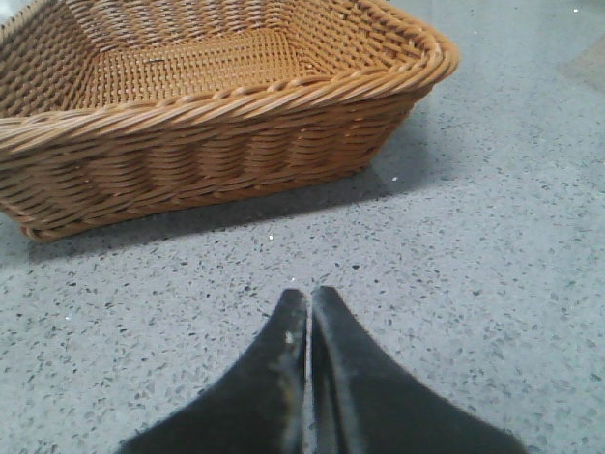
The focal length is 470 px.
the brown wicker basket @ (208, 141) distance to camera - 19.7 cm
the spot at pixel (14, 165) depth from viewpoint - 18.1 cm
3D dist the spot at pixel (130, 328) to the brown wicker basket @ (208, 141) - 7.9 cm
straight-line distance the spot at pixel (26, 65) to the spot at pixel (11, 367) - 21.4 cm
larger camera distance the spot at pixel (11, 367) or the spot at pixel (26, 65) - The spot at pixel (26, 65)
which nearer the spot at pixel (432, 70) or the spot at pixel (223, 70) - The spot at pixel (432, 70)
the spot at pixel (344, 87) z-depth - 18.4 cm
